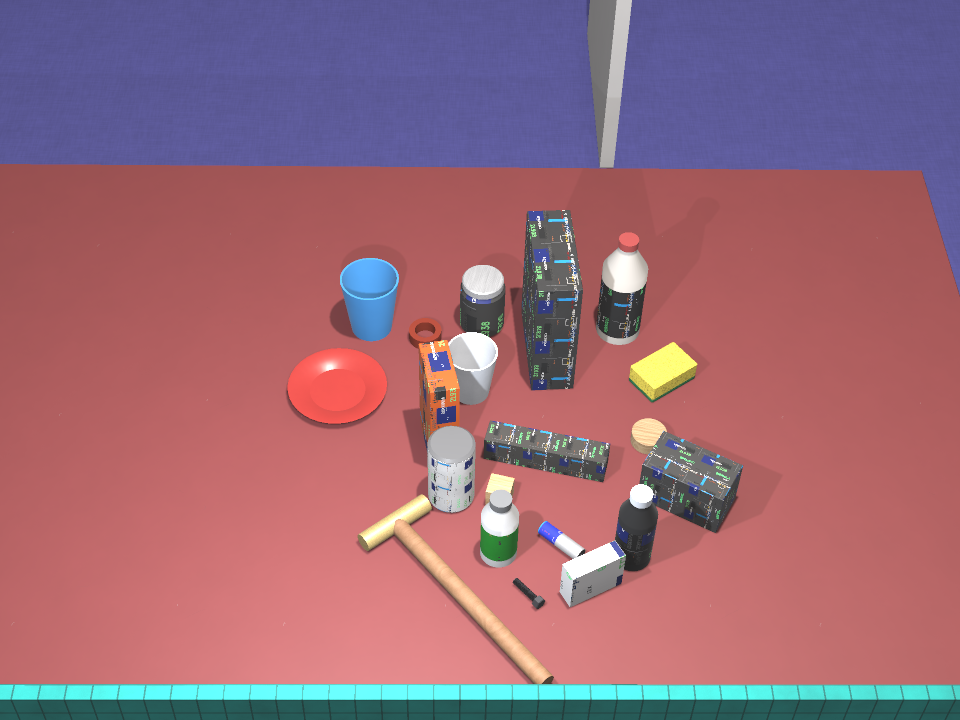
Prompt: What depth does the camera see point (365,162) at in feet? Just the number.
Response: 12.4

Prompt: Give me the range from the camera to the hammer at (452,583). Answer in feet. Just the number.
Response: 6.7

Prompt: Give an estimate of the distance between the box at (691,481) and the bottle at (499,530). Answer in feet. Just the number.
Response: 0.9

